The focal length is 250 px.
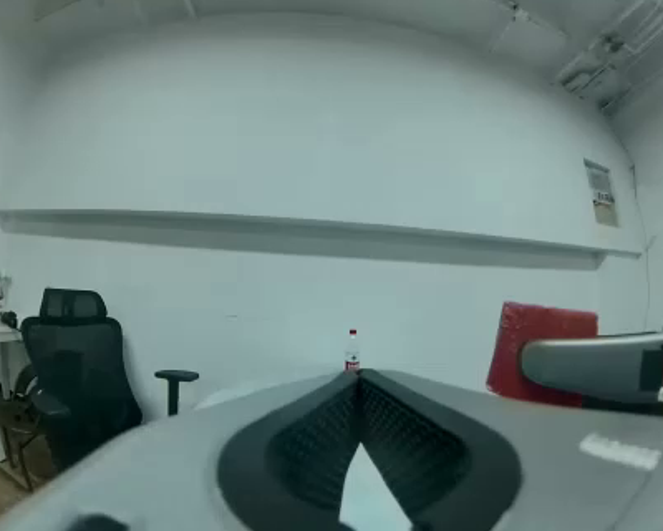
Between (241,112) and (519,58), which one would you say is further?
(519,58)

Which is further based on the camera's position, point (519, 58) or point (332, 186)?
point (519, 58)

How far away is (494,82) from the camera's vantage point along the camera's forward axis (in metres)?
1.38

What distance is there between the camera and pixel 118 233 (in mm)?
1292

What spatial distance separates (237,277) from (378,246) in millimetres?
783

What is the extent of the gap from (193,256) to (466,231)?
1.50 m

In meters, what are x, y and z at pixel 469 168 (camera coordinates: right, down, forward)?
(0.807, -0.566, 1.278)

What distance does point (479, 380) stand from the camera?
4.254ft

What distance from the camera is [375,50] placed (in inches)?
53.01

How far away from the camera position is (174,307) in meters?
1.27

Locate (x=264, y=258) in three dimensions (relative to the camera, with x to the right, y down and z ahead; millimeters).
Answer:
(-360, -39, 1322)

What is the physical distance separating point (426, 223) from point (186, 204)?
1240 mm

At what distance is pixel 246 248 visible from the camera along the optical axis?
52.09 inches

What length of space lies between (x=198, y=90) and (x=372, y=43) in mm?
1197

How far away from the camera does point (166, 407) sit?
1195mm

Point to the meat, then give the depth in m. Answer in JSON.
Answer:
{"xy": [512, 331], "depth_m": 0.134}

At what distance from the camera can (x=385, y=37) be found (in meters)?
1.37
